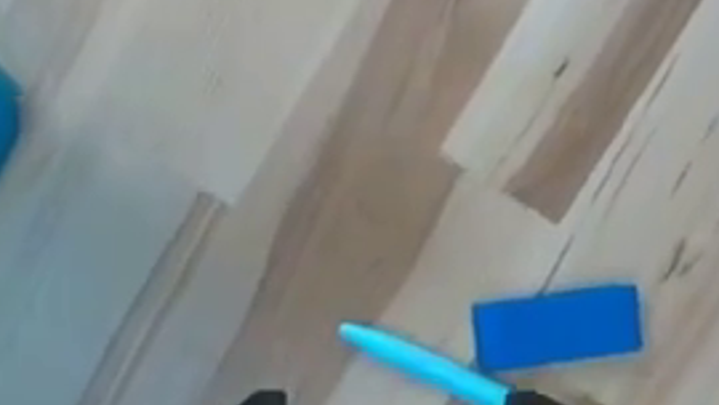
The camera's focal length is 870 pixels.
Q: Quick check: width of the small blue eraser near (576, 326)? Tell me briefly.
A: Looks like 21 mm.
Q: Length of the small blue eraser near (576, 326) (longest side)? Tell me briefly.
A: 52 mm, roughly.
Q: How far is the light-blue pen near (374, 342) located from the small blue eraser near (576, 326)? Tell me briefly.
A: Close to 63 mm.
